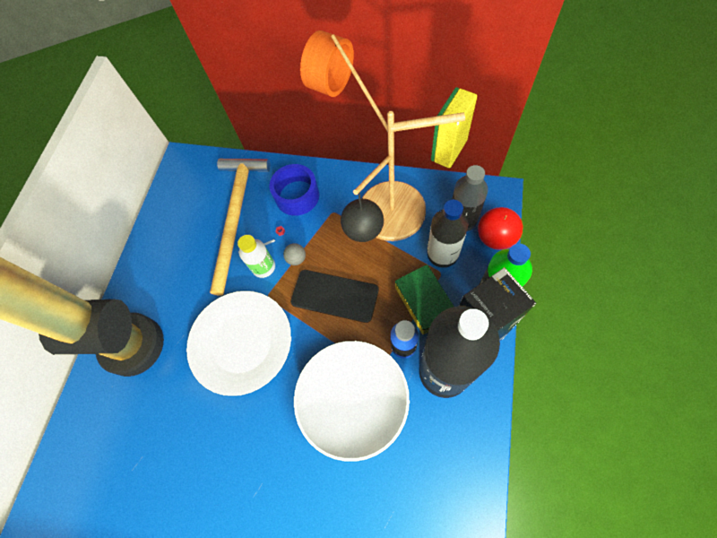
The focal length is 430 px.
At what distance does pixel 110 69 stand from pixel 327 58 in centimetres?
44.5

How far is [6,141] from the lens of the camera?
2243mm

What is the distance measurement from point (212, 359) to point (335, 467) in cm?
29.0

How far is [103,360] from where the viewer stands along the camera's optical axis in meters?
0.770

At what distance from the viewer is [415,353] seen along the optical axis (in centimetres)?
76.6

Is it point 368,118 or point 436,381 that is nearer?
point 436,381

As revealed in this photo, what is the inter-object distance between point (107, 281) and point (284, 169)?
43.1 centimetres

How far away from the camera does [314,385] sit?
735 millimetres

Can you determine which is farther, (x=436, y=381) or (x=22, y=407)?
(x=22, y=407)

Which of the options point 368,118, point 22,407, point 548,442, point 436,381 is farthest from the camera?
point 548,442

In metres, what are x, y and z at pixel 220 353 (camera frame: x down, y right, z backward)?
(0.155, -0.254, -0.790)

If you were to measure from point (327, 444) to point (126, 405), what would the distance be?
37.6 centimetres

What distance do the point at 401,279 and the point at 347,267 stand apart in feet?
0.386

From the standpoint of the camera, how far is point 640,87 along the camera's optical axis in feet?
6.730

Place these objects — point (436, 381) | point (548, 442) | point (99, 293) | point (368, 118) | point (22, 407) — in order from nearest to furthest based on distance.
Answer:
point (436, 381), point (22, 407), point (99, 293), point (368, 118), point (548, 442)

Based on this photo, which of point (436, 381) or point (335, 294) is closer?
point (436, 381)

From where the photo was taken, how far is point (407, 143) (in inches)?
49.11

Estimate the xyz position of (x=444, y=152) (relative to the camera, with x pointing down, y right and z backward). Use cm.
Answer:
(-19.2, 14.2, -71.4)

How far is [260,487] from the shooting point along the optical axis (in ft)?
2.302

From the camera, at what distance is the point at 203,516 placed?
69.2cm

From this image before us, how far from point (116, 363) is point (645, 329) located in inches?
67.94

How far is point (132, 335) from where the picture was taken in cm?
75.0

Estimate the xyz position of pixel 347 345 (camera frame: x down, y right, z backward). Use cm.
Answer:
(13.0, -1.9, -72.9)
